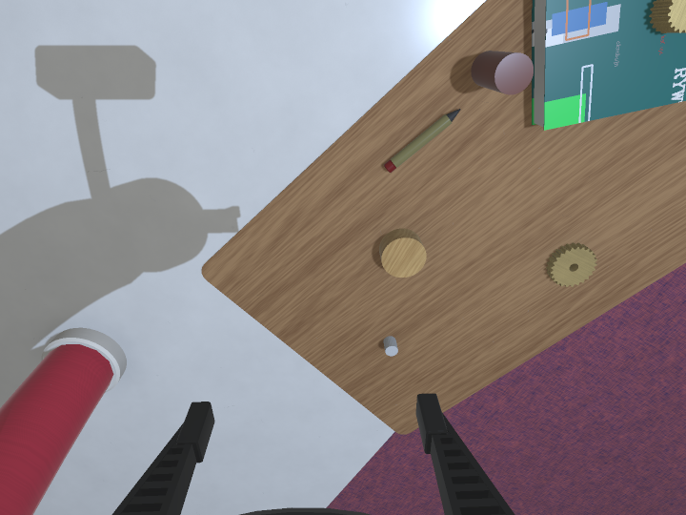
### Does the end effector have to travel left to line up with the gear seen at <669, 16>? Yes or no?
no

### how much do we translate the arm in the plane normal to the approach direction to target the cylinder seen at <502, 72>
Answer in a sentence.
To center the cylinder seen at <502, 72> on the tool axis, the gripper moves 13.9 cm right and 9.0 cm up.

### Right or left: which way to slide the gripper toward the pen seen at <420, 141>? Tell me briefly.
The pen seen at <420, 141> lies to the gripper's right.

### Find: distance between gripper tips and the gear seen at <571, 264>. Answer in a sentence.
The straight-line distance between the gripper tips and the gear seen at <571, 264> is 41.8 cm.

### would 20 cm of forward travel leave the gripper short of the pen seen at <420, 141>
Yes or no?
yes

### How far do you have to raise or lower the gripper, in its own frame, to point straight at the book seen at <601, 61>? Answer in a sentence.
In the end effector frame, the vertical misalignment between the approach axis and the book seen at <601, 61> is 9.6 cm up.

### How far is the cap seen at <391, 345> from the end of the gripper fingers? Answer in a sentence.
The distance separating the cap seen at <391, 345> from the fingertips is 36.9 cm.

